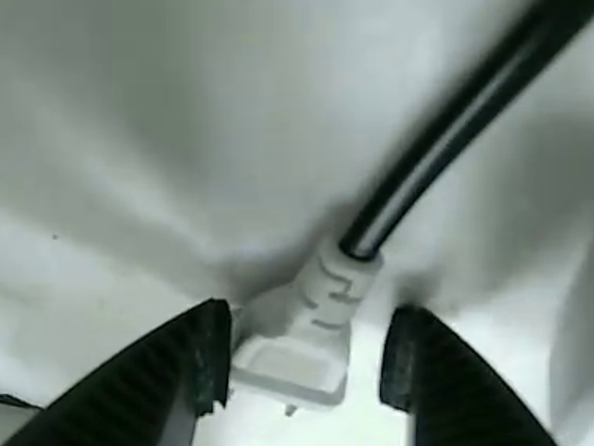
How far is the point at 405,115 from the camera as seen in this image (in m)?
0.082

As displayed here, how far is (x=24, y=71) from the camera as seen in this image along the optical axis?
0.089 m

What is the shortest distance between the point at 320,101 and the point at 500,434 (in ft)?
0.163

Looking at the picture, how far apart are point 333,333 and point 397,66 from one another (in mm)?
54

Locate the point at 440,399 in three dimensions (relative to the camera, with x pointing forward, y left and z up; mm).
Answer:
(102, -20, -25)

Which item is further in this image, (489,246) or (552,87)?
(489,246)

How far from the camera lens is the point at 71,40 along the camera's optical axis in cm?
8.2

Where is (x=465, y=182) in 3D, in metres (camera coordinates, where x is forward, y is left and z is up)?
(0.090, -0.021, 0.005)

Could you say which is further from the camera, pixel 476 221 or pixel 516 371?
pixel 516 371

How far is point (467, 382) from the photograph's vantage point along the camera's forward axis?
0.342 feet

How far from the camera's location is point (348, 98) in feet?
0.264

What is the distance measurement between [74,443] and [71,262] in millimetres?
45

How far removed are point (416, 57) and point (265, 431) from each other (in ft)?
0.443

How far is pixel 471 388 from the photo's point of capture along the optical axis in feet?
0.338

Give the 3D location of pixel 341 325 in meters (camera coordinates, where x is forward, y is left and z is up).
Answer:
(0.116, -0.007, -0.016)

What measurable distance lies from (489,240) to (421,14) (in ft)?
0.130

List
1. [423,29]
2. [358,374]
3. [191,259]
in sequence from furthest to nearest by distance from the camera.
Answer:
[358,374]
[191,259]
[423,29]

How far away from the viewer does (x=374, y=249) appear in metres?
0.101

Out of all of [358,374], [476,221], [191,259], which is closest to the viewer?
[476,221]

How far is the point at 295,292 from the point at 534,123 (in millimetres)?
49

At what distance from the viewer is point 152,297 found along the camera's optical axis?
0.137 metres

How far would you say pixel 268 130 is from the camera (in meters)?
0.088
